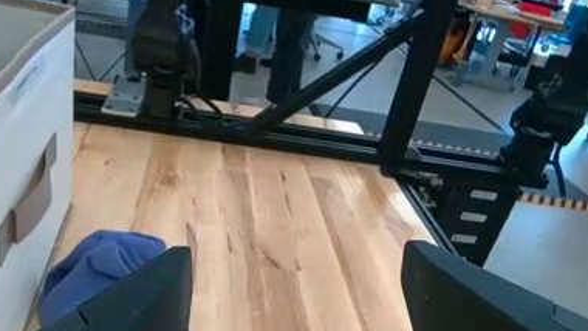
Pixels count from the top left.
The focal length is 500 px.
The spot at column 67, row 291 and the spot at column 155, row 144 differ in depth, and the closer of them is the spot at column 67, row 291.
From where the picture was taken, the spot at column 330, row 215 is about 66.9 cm away.
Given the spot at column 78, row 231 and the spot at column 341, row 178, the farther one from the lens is the spot at column 341, row 178.
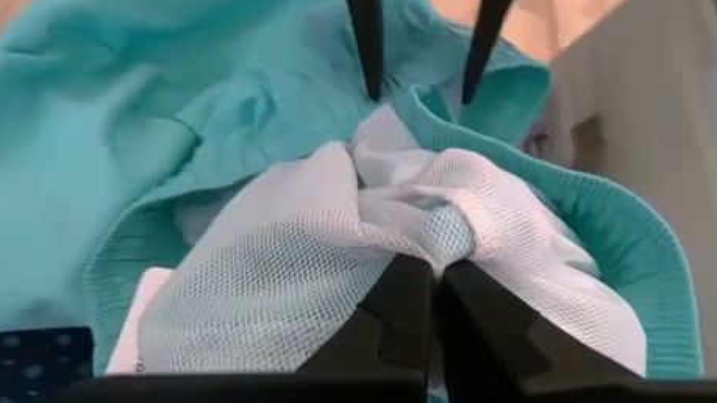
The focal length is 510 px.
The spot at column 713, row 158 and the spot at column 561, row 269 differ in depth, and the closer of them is the spot at column 561, row 269.
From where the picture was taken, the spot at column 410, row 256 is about 9.9 cm away.
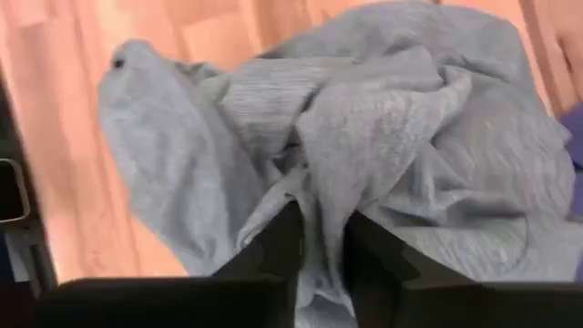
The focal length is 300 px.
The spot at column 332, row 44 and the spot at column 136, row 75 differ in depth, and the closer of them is the spot at column 136, row 75.
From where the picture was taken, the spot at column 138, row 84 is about 15.3 cm away.
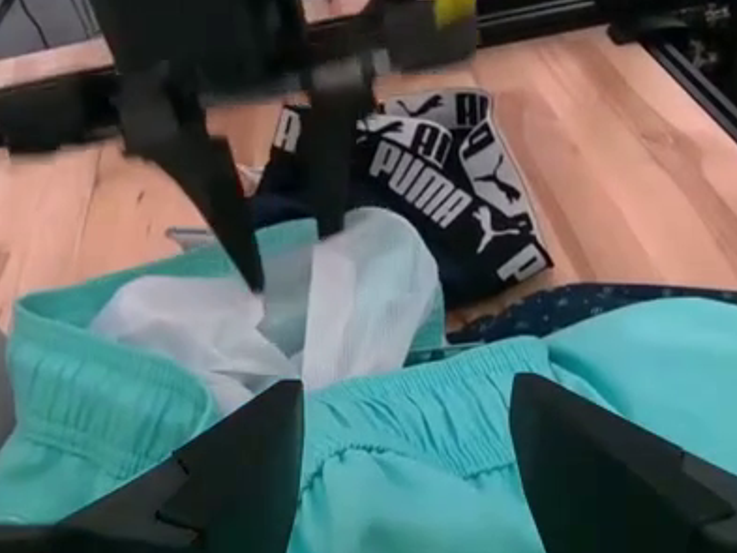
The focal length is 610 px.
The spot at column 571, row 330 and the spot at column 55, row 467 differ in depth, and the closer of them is the spot at column 55, row 467.
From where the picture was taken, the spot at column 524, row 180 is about 43.0 cm away.
